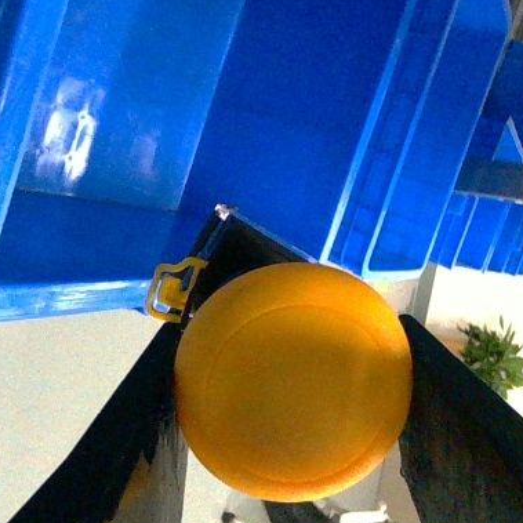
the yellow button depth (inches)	3
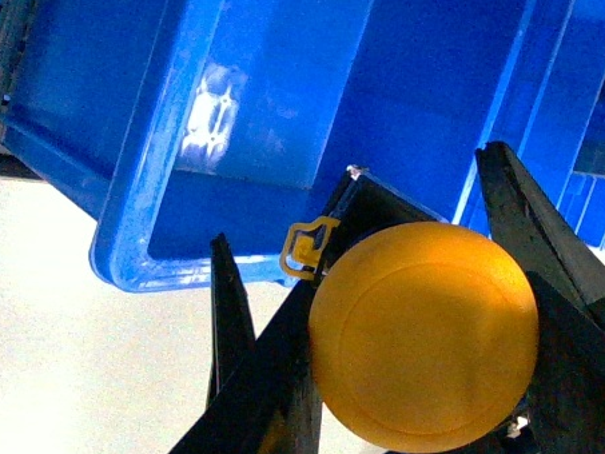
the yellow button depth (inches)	3
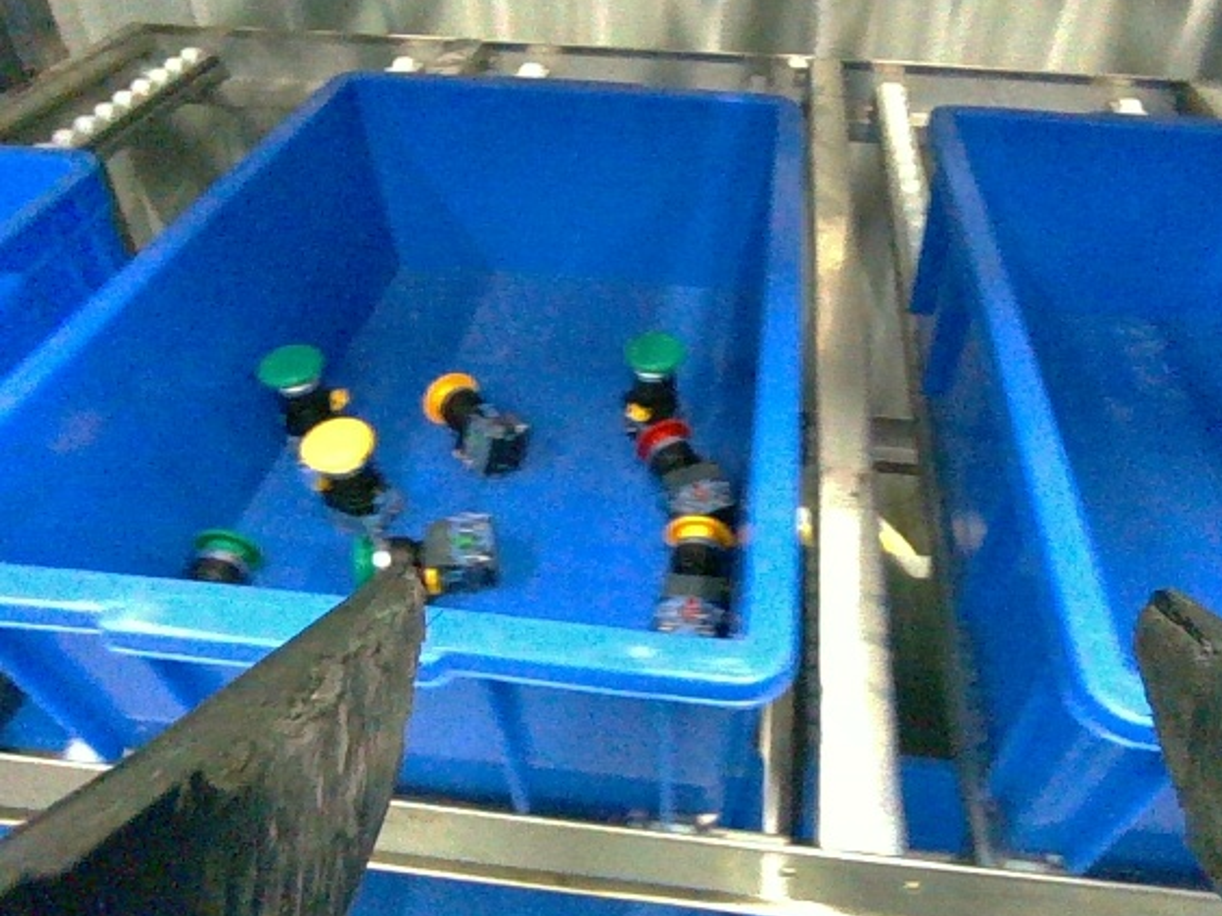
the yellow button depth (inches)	19
